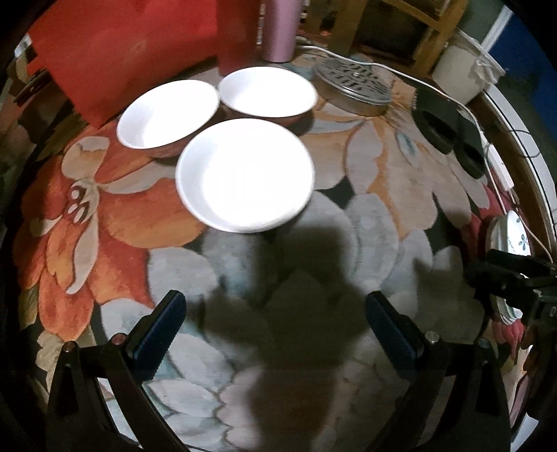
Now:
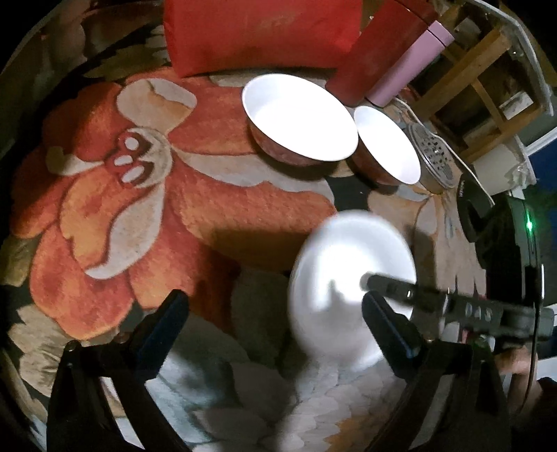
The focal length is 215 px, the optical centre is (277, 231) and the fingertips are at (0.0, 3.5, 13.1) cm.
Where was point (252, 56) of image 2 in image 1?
[137, 85]
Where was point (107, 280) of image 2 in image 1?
[78, 292]
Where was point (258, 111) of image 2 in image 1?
[144, 130]
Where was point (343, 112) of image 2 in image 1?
[204, 90]
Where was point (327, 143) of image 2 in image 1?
[193, 119]
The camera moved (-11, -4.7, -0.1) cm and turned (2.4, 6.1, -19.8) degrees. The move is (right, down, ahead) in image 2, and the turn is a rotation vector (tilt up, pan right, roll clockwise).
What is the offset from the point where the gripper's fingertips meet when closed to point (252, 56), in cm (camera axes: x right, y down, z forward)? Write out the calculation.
Match in image 1: (137, 85)
Lens distortion: too large to triangulate
Depth by eye ≈ 20.2 cm
Right of the camera ≈ -3.2 cm
Down from the camera ≈ -22.1 cm
Offset = (right, down, depth) − fingertips = (-3.2, -22.1, 20.2) − (0.0, 3.5, 13.1) = (-3.2, -25.6, 7.1) cm
If I closed now, would that point be between the fingertips? no
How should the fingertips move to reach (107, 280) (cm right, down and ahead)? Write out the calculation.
Match in image 1: (78, 292)
Lens distortion: too large to triangulate
Depth by eye ≈ 12.4 cm
Right of the camera ≈ -13.1 cm
Down from the camera ≈ 3.7 cm
Offset = (right, down, depth) − fingertips = (-13.1, 3.7, 12.4) − (0.0, 3.5, 13.1) = (-13.1, 0.2, -0.7) cm
If I closed now, would that point be between the fingertips? no
